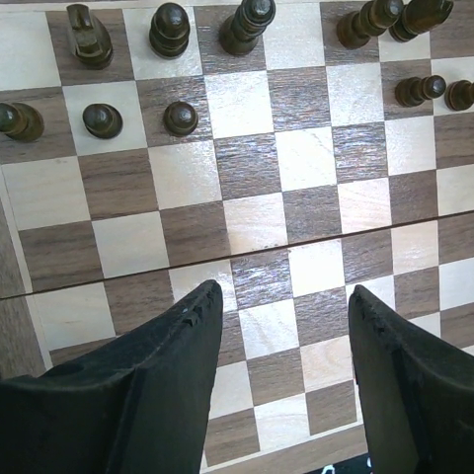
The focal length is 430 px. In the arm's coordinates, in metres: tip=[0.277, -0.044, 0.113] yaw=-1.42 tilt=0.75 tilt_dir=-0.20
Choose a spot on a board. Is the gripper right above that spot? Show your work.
Board: at (325, 192)
Where the gripper would land: (242, 250)
Error right in the picture ≈ 0.045 m
Error up in the picture ≈ 0.029 m
Picture right, in the arm's axes = (cos(yaw), sin(yaw)) = (cos(-1.42), sin(-1.42)) = (0.150, -0.989)
Picture up, in the arm's axes = (-sin(yaw), cos(yaw)) = (0.989, 0.150)
Move = error right * picture right + error up * picture up = 0.045 * (0.150, -0.989) + 0.029 * (0.989, 0.150) = (0.035, -0.040) m
Goal = tip + move = (0.277, -0.044) + (0.035, -0.040) = (0.312, -0.084) m
Distance to move = sqrt(0.035^2 + (-0.040)^2) = 0.053 m
Lined up (within 0.02 m)? 0.053 >= 0.02, so no
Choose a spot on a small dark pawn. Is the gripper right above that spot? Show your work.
Small dark pawn: at (102, 116)
Where the gripper would land: (242, 250)
Error right in the picture ≈ -0.059 m
Error up in the picture ≈ 0.063 m
Picture right, in the arm's axes = (cos(yaw), sin(yaw)) = (cos(-1.42), sin(-1.42)) = (0.150, -0.989)
Picture up, in the arm's axes = (-sin(yaw), cos(yaw)) = (0.989, 0.150)
Move = error right * picture right + error up * picture up = -0.059 * (0.150, -0.989) + 0.063 * (0.989, 0.150) = (0.053, 0.068) m
Goal = tip + move = (0.277, -0.044) + (0.053, 0.068) = (0.330, 0.024) m
Distance to move = sqrt(0.053^2 + 0.068^2) = 0.086 m
Lined up (within 0.02 m)? 0.086 >= 0.02, so no
